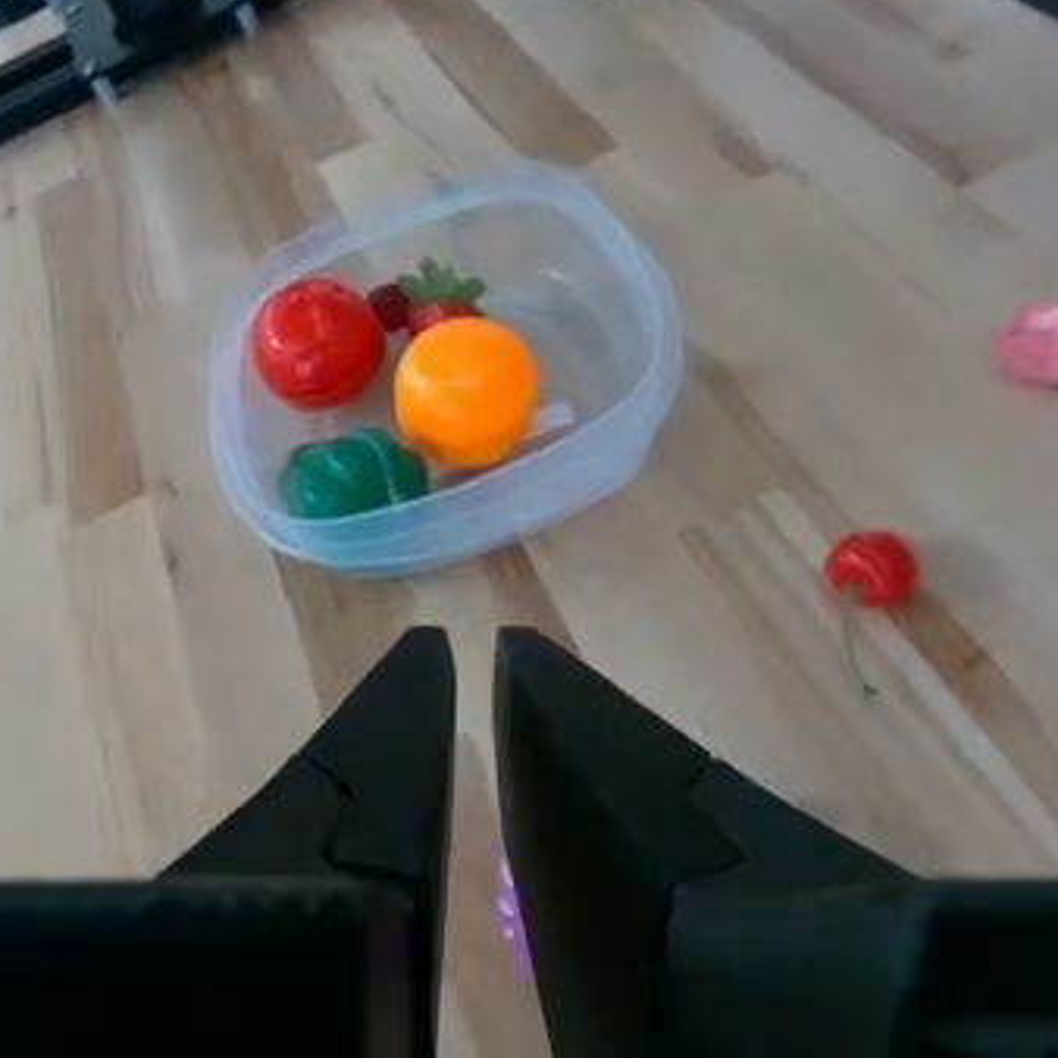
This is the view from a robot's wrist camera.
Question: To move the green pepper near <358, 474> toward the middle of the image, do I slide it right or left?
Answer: Right

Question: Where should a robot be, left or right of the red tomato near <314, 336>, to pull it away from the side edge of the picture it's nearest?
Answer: Right

